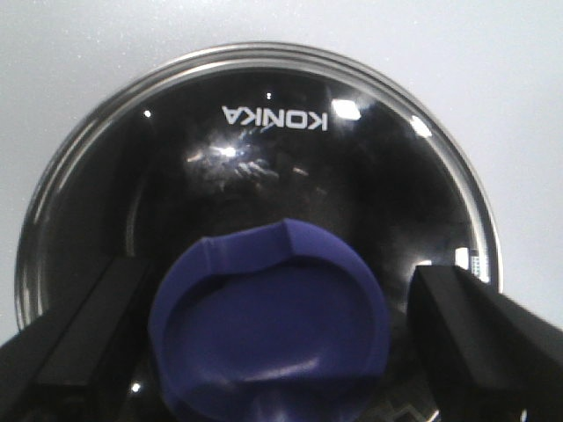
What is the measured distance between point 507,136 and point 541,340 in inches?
7.95

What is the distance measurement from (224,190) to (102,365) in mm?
85

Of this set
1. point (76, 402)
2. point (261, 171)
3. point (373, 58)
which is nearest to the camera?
point (76, 402)

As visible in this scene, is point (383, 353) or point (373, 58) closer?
point (383, 353)

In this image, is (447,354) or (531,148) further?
(531,148)

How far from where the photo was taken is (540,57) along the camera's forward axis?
9.70 inches

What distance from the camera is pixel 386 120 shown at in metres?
0.15

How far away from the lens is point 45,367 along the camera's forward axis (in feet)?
0.23

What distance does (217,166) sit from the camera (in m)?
0.15

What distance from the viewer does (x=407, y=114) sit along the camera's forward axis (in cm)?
15.5

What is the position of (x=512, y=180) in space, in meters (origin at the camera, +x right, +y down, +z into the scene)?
(0.132, -0.006, 0.250)

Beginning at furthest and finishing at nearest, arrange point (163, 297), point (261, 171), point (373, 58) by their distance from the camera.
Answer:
point (373, 58)
point (261, 171)
point (163, 297)

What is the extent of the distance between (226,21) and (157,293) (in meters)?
0.18

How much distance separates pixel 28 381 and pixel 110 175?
0.10 m

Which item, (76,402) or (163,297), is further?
(163,297)

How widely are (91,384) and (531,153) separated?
10.05 inches

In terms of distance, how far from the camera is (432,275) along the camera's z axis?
0.328 ft

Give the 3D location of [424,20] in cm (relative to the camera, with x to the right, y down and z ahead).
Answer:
(7.9, -9.5, 24.2)

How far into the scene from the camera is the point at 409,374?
0.522 ft

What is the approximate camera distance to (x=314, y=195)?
155 mm

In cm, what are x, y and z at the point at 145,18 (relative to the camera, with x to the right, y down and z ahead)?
(-7.4, -9.4, 23.5)

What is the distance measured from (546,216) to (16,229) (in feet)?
0.98

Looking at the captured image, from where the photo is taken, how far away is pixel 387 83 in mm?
158
